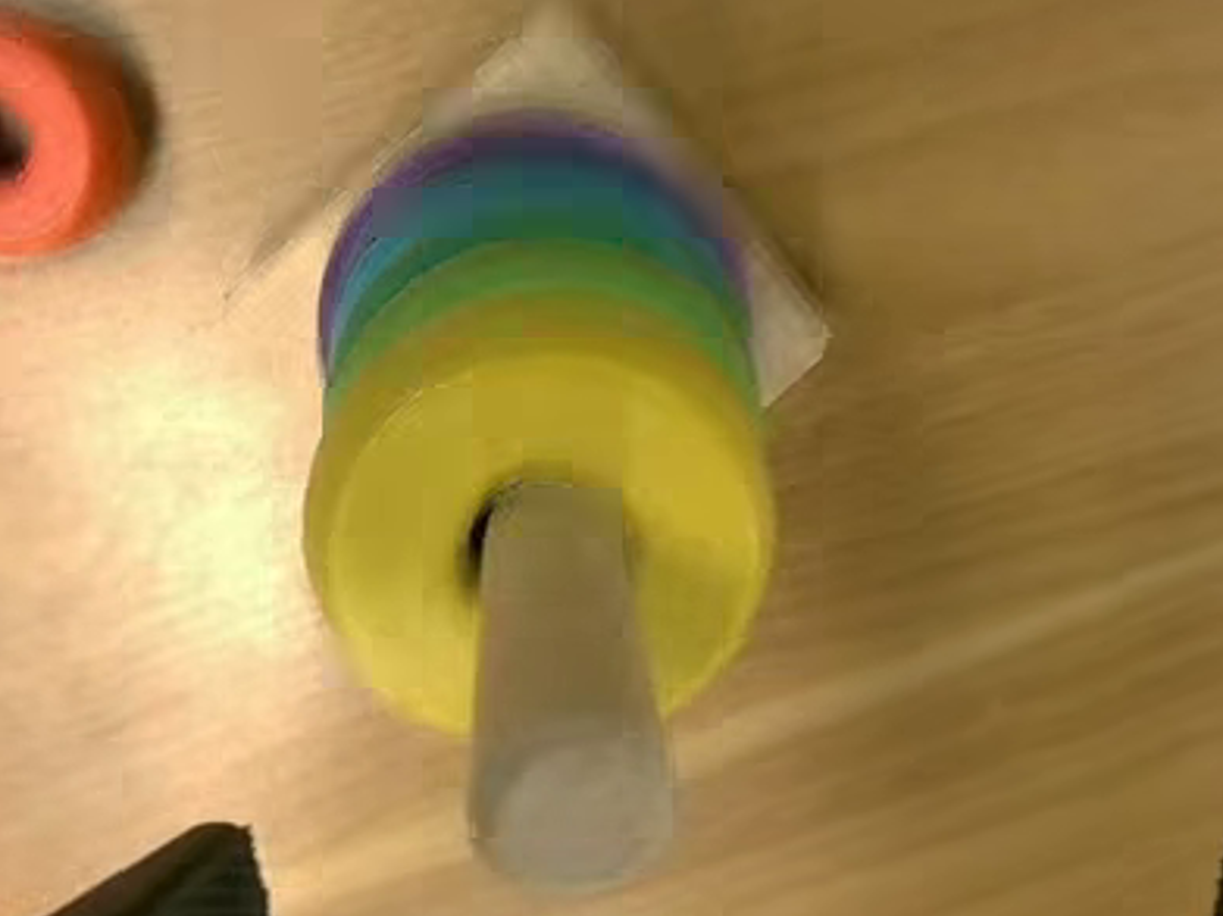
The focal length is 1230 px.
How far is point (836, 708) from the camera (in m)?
0.298
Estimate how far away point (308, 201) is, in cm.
24.0
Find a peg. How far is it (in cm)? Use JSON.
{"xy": [561, 742], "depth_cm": 7.6}
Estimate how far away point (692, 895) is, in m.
0.308
